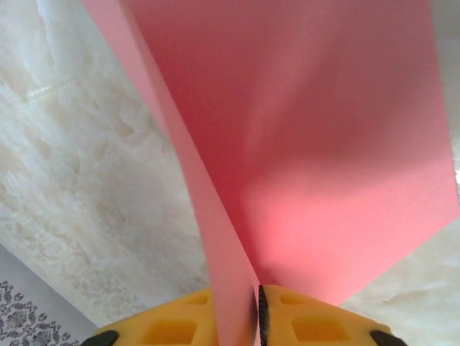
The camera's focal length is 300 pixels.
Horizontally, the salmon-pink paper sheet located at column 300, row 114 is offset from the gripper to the right.
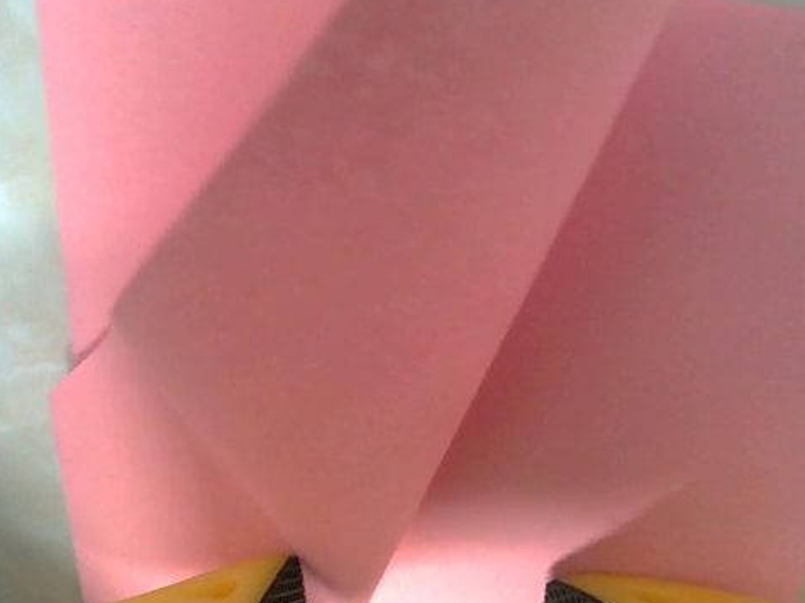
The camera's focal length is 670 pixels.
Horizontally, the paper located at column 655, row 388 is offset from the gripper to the right.
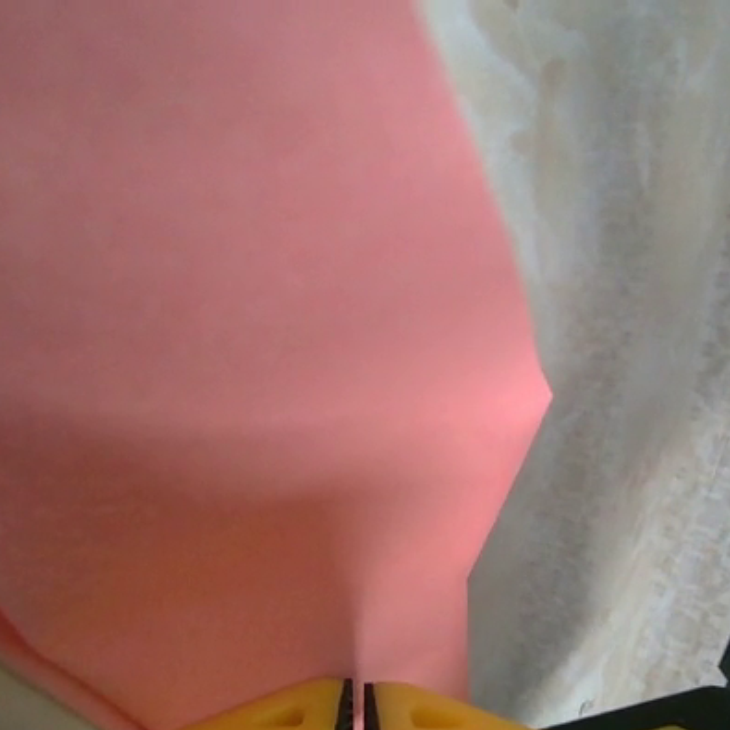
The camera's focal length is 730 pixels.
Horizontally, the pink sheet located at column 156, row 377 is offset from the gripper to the left.
